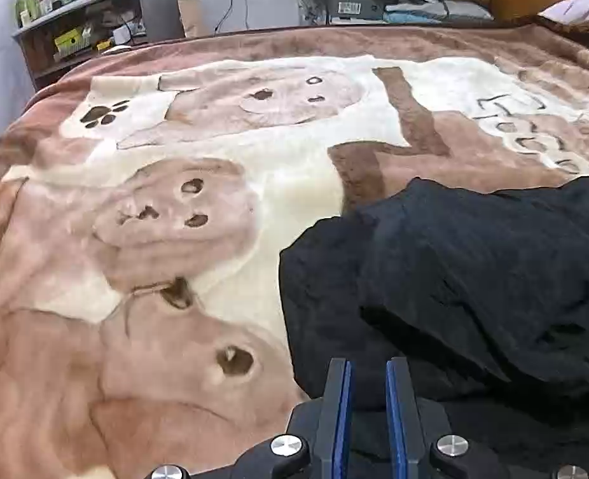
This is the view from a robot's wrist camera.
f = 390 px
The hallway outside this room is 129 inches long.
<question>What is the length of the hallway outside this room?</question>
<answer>The hallway outside this room is 129 inches long.</answer>
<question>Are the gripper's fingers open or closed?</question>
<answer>Open, with a gap</answer>
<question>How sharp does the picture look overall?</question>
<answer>Somewhat soft and grainy</answer>
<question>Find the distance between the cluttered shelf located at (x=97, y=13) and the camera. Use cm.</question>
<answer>About 143.1 cm.</answer>
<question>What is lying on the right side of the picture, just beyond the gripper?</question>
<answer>It is a black, folded piece of fabric that looks like a garment.</answer>
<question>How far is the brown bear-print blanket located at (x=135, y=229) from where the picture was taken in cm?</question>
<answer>About 48.2 cm.</answer>
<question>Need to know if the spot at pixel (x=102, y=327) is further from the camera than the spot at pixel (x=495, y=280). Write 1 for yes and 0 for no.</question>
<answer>1</answer>
